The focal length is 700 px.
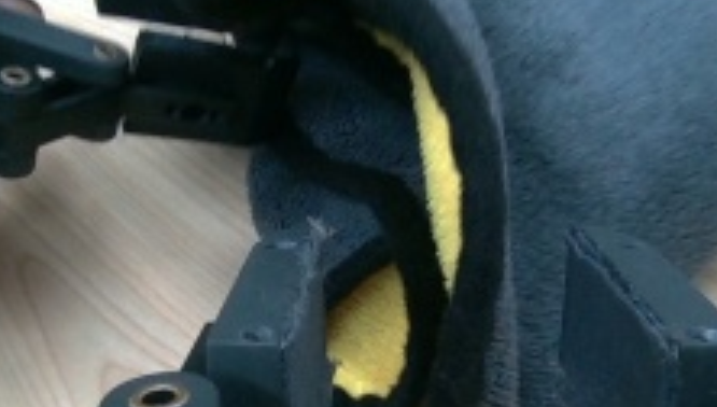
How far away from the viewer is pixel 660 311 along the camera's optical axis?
0.244 ft

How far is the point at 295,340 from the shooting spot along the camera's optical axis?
0.074 m

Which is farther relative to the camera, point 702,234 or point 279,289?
point 702,234

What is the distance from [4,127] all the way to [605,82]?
0.128 metres

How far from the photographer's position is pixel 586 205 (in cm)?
15.0

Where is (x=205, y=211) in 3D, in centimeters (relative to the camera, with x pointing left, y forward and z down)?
(4.6, 21.4, 0.3)

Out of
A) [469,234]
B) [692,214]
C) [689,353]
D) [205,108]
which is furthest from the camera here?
[205,108]

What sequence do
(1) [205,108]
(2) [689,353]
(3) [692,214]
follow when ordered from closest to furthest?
1. (2) [689,353]
2. (3) [692,214]
3. (1) [205,108]

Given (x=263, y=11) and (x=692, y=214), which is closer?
(x=692, y=214)

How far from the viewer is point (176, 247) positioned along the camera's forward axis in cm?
20.7

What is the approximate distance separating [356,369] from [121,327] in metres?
0.075

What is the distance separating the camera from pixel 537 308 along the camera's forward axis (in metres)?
0.143

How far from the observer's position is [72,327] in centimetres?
19.7

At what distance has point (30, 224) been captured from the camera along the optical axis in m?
0.233

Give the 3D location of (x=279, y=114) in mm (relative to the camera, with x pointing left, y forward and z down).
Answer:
(20, 182, -22)

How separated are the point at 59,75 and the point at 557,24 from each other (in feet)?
0.376

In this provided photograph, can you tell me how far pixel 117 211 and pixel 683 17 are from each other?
0.171m

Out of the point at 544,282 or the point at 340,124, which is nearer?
the point at 544,282

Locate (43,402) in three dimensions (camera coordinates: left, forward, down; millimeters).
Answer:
(81, 182, 51)

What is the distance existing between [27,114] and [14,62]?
1.2cm

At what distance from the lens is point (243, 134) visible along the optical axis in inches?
6.89

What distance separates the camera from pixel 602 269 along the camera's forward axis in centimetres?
8.6

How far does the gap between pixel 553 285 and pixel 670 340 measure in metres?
0.076
